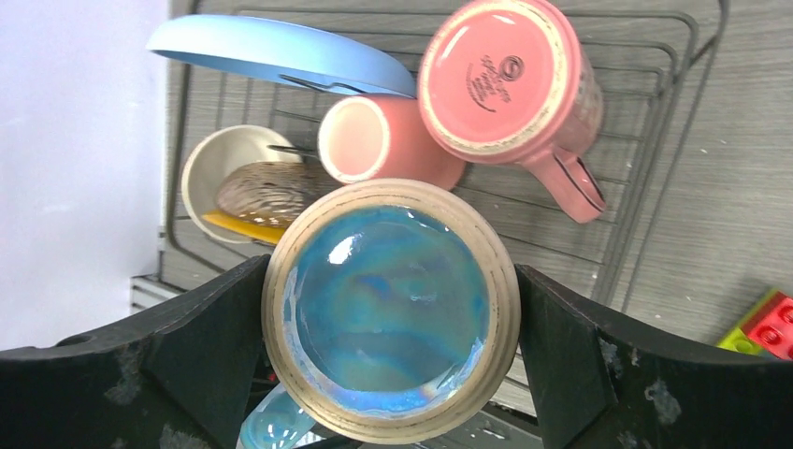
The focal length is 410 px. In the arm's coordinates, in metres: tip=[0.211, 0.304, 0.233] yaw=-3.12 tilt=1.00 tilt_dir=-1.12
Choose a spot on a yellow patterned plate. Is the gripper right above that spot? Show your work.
Yellow patterned plate: pixel (266, 191)
Where the gripper would land: (390, 271)
Error right in the image ≈ -0.167 m
Error up in the image ≈ 0.041 m
Image right, in the arm's axes = (cos(yaw), sin(yaw)) = (cos(-3.12), sin(-3.12)) = (-1.000, -0.022)
Image up, in the arm's axes = (-sin(yaw), cos(yaw)) = (0.022, -1.000)
Move = error right × image right + error up × image up = -0.167 × (-1.000, -0.022) + 0.041 × (0.022, -1.000) = (0.168, -0.037) m
New position = tip + move = (0.211, 0.304) + (0.168, -0.037) = (0.379, 0.267) m
Distance to move = √(0.168² + (-0.037)²) = 0.172 m
Lined up (within 0.02 m)? 0.172 ≥ 0.02, so no
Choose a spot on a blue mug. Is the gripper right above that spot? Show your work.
Blue mug: pixel (388, 309)
Where the gripper would land: (390, 271)
Error right in the image ≈ 0.013 m
Error up in the image ≈ -0.008 m
Image right, in the arm's axes = (cos(yaw), sin(yaw)) = (cos(-3.12), sin(-3.12)) = (-1.000, -0.022)
Image up, in the arm's axes = (-sin(yaw), cos(yaw)) = (0.022, -1.000)
Move = error right × image right + error up × image up = 0.013 × (-1.000, -0.022) + (-0.008) × (0.022, -1.000) = (-0.013, 0.008) m
New position = tip + move = (0.211, 0.304) + (-0.013, 0.008) = (0.198, 0.312) m
Distance to move = √((-0.013)² + 0.008²) = 0.015 m
Lined up (within 0.02 m)? 0.015 < 0.02, so yes
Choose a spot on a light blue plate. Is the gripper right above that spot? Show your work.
Light blue plate: pixel (270, 46)
Where the gripper would land: (390, 271)
Error right in the image ≈ -0.101 m
Error up in the image ≈ 0.116 m
Image right, in the arm's axes = (cos(yaw), sin(yaw)) = (cos(-3.12), sin(-3.12)) = (-1.000, -0.022)
Image up, in the arm's axes = (-sin(yaw), cos(yaw)) = (0.022, -1.000)
Move = error right × image right + error up × image up = -0.101 × (-1.000, -0.022) + 0.116 × (0.022, -1.000) = (0.104, -0.114) m
New position = tip + move = (0.211, 0.304) + (0.104, -0.114) = (0.315, 0.190) m
Distance to move = √(0.104² + (-0.114)²) = 0.154 m
Lined up (within 0.02 m)? 0.154 ≥ 0.02, so no
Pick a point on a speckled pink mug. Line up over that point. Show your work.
Speckled pink mug: pixel (500, 79)
Where the gripper would land: (390, 271)
Error right in the image ≈ 0.014 m
Error up in the image ≈ 0.091 m
Image right, in the arm's axes = (cos(yaw), sin(yaw)) = (cos(-3.12), sin(-3.12)) = (-1.000, -0.022)
Image up, in the arm's axes = (-sin(yaw), cos(yaw)) = (0.022, -1.000)
Move = error right × image right + error up × image up = 0.014 × (-1.000, -0.022) + 0.091 × (0.022, -1.000) = (-0.012, -0.091) m
New position = tip + move = (0.211, 0.304) + (-0.012, -0.091) = (0.199, 0.213) m
Distance to move = √((-0.012)² + (-0.091)²) = 0.092 m
Lined up before moving (within 0.02 m)? 0.092 ≥ 0.02, so no
